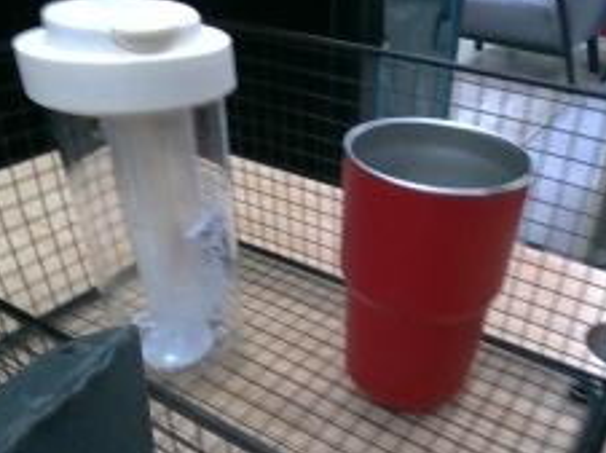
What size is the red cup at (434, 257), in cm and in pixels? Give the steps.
Real span ≈ 14.6 cm
Endpoints: (431, 409), (437, 122)
Span in the image = sqrt((437 - 431)^2 + (409 - 122)^2) = 287 px
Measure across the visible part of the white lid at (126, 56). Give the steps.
Real span ≈ 8.0 cm
Endpoints: (17, 56), (231, 56)
Span in the image = 231 - 17 = 214 px
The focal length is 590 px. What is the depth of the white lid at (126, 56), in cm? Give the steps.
Depth = focal length * real span / span in the image = 590 * 8.0 / 214 = 22.1 cm
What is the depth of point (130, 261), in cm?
26.7
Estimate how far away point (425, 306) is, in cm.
25.7
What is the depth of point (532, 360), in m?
0.354
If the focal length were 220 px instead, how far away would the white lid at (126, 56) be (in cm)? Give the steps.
Depth = focal length * real span / span in the image = 220 * 8.0 / 214 = 8.2 cm
